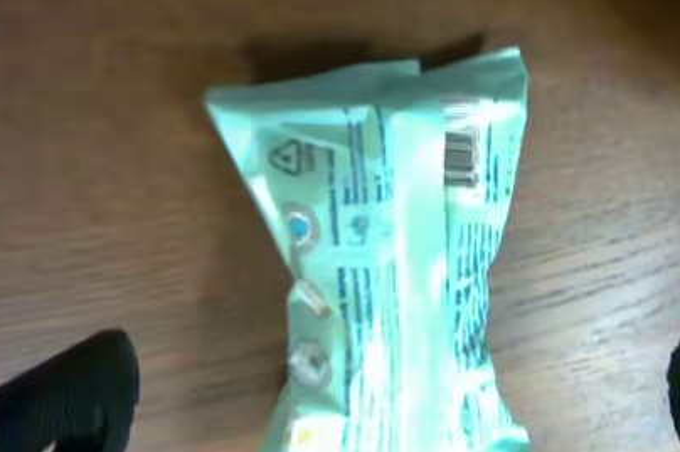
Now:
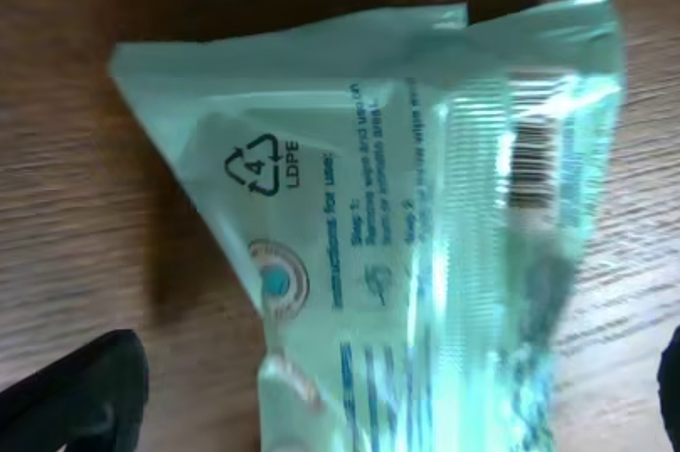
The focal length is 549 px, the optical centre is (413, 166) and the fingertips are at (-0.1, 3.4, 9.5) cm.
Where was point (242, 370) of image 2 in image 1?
[275, 310]
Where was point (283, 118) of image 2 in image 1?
[304, 129]
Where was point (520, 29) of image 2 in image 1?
[457, 74]
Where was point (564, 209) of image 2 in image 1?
[488, 190]
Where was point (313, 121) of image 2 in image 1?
[322, 130]
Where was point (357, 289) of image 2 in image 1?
[348, 232]
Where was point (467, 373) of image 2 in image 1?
[420, 290]
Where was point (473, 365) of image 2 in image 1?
[424, 284]
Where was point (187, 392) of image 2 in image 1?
[241, 325]
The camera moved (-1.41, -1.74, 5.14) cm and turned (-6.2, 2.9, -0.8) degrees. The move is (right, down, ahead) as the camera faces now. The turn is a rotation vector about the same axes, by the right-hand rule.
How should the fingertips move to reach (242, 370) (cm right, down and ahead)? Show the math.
Same point in image 1: (275, 310)
Lens distortion: small
With the camera's turn undone = (275, 310) rotated by (6.2, -2.9, 0.8) degrees = (247, 247)
Disparity in y = 247 - 370 = -123 px
Pixels from centre = 247 - 166 = 81 px
Depth = (focal length * move down - pixels from centre * move ahead) / disparity = (549 * (-1.74) - 81 * 5.14) / (-123) = (-955.26 - 416.34) / (-123) = -1371.6 / (-123) = 11.2 cm
Right of the camera = (x - centre x) * depth / focal length = (242 - 413) * 11.2 / 549 = -3.5 cm
Down from the camera = (y - centre y) * depth / focal length = (370 - 166) * 11.2 / 549 = 4.2 cm
From the fingertips = (right, down, depth) - fingertips = (-3.5, 4.2, 11.2) - (-0.1, 3.4, 9.5) = (-3.4, 0.8, 1.7) cm
Between the fingers? maybe
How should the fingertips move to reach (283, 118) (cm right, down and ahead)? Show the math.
Same point in image 1: (304, 129)
Lens distortion: small
With the camera's turn undone = (304, 129) rotated by (6.2, -2.9, 0.8) degrees = (274, 66)
Disparity in y = 66 - 118 = -52 px
Pixels from centre = 66 - 166 = -100 px
Depth = (focal length * move down - pixels from centre * move ahead) / disparity = (549 * (-1.74) - (-100) * 5.14) / (-52) = (-955.26 - (-514)) / (-52) = -441.26 / (-52) = 8.5 cm
Right of the camera = (x - centre x) * depth / focal length = (283 - 413) * 8.5 / 549 = -2.0 cm
Down from the camera = (y - centre y) * depth / focal length = (118 - 166) * 8.5 / 549 = -0.7 cm
From the fingertips = (right, down, depth) - fingertips = (-2.0, -0.7, 8.5) - (-0.1, 3.4, 9.5) = (-1.9, -4.1, -1.0) cm
Between the fingers? no
